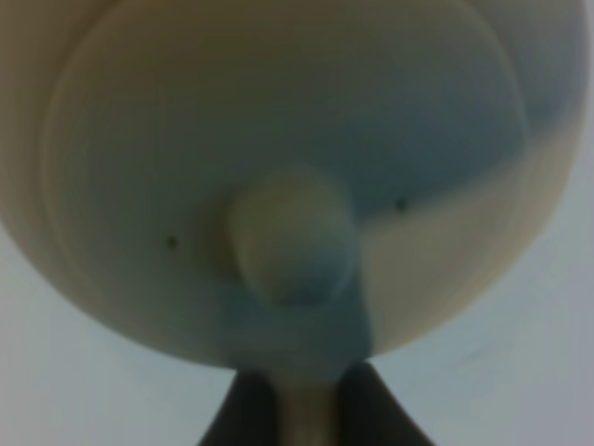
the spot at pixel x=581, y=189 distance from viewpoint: 0.343 m.
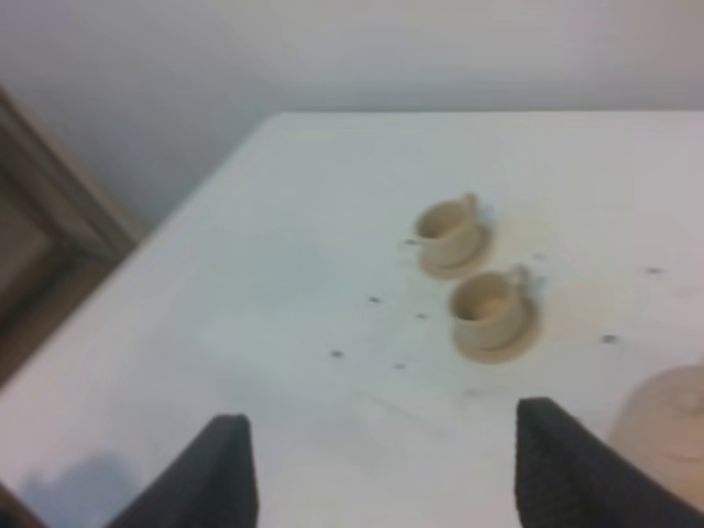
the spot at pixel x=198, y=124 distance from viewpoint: 1.115 m.
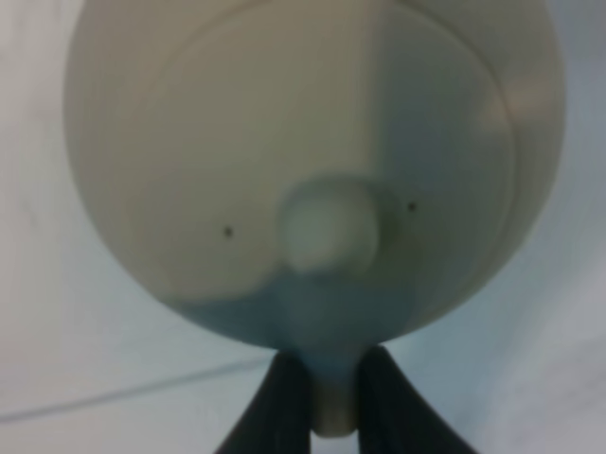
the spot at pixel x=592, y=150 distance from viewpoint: 0.249 m.
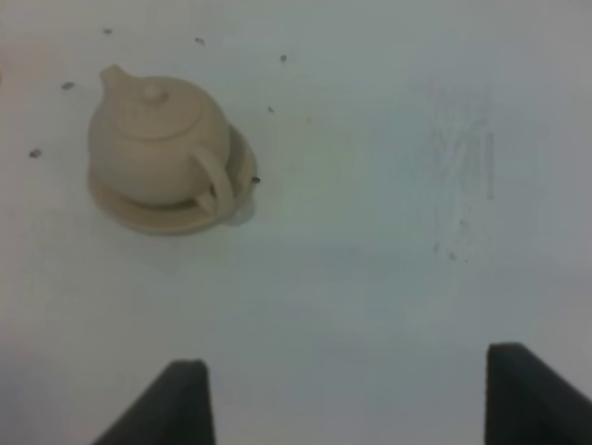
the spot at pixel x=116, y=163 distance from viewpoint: 0.416 m.
